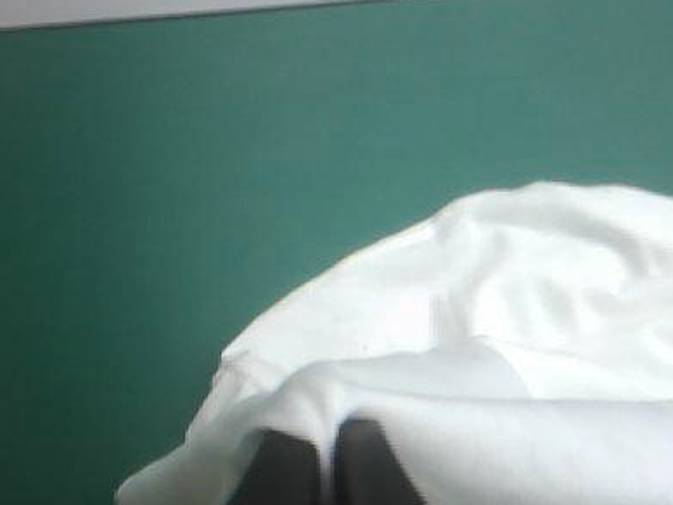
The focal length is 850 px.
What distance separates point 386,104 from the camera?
401mm

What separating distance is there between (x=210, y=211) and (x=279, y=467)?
27.9cm

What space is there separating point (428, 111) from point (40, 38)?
0.181 meters

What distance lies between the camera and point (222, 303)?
0.357 m

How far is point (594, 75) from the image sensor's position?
421 mm

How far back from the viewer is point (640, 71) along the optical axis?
0.425 meters

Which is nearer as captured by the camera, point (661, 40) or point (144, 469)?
point (144, 469)

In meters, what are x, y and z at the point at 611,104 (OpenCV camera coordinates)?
(0.132, -0.071, 0.416)

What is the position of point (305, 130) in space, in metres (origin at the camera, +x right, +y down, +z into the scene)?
(-0.014, -0.056, 0.391)

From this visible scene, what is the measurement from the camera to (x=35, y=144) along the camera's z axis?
37.2 centimetres

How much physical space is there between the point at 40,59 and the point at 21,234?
8.5 centimetres

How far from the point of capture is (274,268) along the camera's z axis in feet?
1.198

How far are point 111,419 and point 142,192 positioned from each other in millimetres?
98

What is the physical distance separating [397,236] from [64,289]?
0.139 metres

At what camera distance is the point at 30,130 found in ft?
1.226

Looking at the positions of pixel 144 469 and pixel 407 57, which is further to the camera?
pixel 407 57

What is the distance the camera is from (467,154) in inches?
15.62

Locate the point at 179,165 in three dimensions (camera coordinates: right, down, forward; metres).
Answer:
(-0.070, -0.039, 0.377)

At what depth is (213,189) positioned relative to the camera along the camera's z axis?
0.375 m
